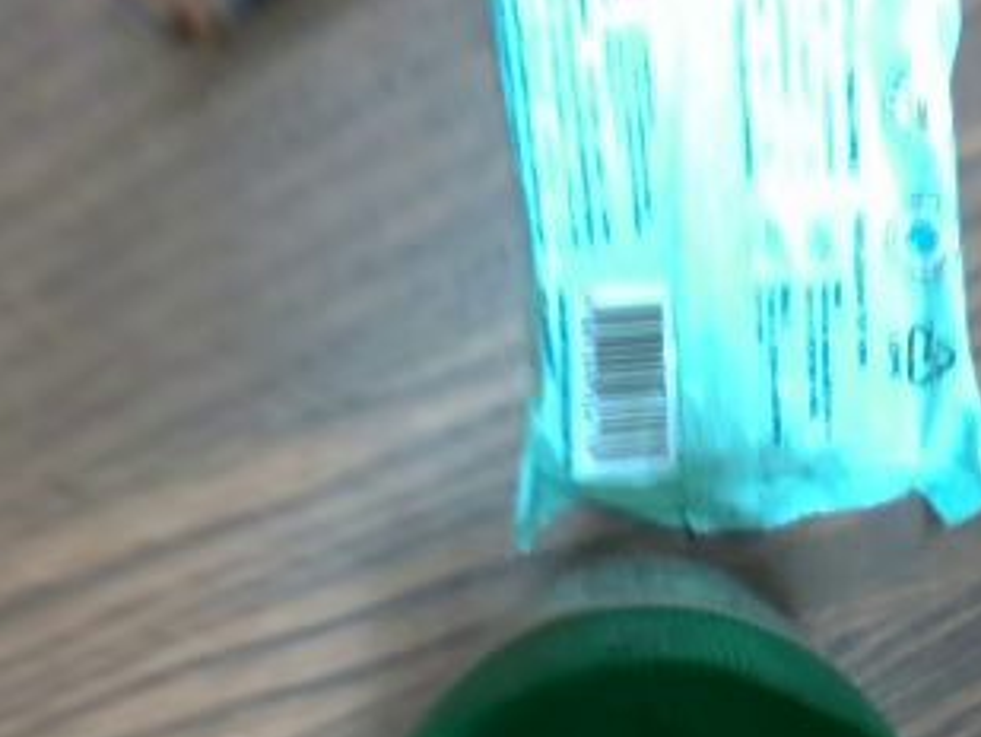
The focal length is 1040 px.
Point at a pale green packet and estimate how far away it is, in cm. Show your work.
Pixel: (728, 65)
Edge pixels: (531, 243), (956, 219)
Size in pixels = √((956 - 531)² + (243 - 219)²) = 426 px
True size ≈ 6.3 cm
Depth = focal length × true size / size in pixels = 1040 × 6.3 / 426 = 15.4 cm
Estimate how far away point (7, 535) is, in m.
0.182
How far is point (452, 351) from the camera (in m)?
0.178
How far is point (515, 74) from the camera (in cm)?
15.3
